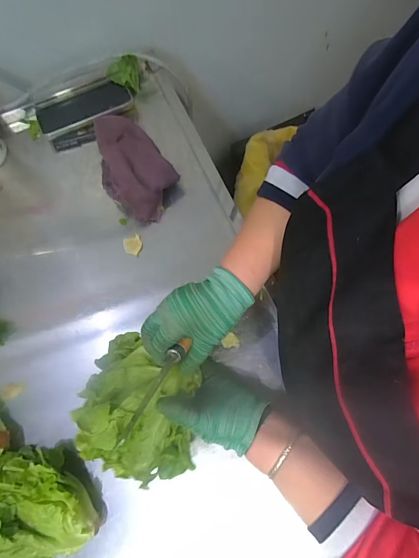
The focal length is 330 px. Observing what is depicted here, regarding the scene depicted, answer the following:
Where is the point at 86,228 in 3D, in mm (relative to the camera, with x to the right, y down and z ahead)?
(-379, -148, 1049)

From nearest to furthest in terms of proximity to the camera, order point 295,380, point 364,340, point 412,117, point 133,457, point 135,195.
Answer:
point 412,117, point 364,340, point 295,380, point 133,457, point 135,195

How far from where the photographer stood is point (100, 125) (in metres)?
0.542

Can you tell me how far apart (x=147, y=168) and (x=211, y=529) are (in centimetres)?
51.5

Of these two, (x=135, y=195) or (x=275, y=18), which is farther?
(x=275, y=18)

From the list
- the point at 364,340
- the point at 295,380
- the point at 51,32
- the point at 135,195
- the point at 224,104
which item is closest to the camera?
the point at 364,340

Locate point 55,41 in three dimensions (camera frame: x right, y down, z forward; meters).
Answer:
(-0.298, -0.457, 0.695)

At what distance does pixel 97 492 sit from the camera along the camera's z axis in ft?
1.342

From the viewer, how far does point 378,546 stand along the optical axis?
9.31 inches

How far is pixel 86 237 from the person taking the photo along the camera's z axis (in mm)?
1108

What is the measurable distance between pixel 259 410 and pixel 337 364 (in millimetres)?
155

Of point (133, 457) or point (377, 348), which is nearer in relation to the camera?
point (377, 348)

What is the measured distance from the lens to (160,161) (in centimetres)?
53.7

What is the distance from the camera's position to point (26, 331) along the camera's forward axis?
1.443 metres

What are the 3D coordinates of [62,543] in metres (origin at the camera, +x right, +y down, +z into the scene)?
(-0.169, 0.309, 0.357)

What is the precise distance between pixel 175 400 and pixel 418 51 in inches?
13.18

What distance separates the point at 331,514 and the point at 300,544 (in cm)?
15.9

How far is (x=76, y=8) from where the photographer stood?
2.052 ft

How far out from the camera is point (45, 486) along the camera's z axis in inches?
14.42

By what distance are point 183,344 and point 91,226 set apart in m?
0.810

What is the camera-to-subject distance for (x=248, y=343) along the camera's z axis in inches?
18.03

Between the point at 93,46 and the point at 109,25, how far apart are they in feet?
0.217

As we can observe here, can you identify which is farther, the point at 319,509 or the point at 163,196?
the point at 163,196
